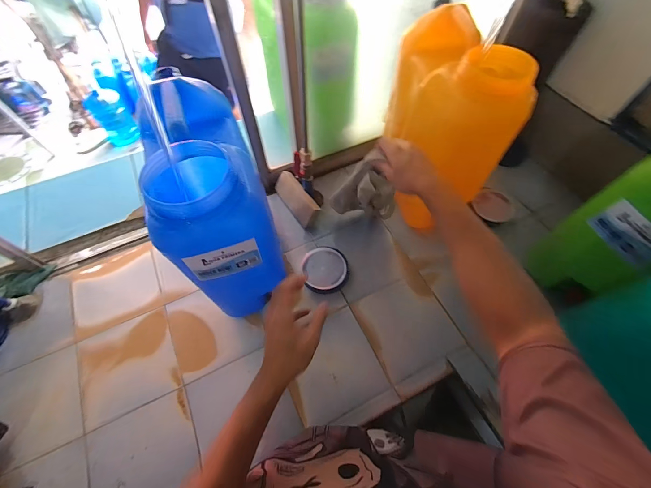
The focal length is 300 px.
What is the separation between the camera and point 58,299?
736mm

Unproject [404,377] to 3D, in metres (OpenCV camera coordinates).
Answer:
(0.171, 0.287, 0.643)

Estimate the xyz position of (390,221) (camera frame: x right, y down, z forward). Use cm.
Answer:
(19.4, -6.7, 89.4)

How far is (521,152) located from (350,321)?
770mm

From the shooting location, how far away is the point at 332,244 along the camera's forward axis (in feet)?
2.686

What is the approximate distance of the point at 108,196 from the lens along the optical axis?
1005 millimetres

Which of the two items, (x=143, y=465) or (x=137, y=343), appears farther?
(x=137, y=343)

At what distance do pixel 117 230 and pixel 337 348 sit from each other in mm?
689

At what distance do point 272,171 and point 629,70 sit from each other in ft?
2.873

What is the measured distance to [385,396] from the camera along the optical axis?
2.038 feet

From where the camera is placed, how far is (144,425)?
605 millimetres

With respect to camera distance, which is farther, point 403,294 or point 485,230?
point 403,294

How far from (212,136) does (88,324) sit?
0.563 meters

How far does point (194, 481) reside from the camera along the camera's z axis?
1.223 feet

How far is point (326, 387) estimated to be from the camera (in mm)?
626

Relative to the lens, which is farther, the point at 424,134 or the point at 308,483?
the point at 424,134

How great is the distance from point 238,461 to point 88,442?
427 mm

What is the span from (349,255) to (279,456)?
1.528 ft

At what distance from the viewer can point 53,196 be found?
2.972 feet

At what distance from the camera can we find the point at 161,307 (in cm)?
72.6

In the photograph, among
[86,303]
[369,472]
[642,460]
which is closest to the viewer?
[642,460]

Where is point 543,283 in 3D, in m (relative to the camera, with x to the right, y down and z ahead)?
(0.524, 0.095, 0.721)

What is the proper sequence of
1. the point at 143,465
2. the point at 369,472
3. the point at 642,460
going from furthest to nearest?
1. the point at 143,465
2. the point at 369,472
3. the point at 642,460
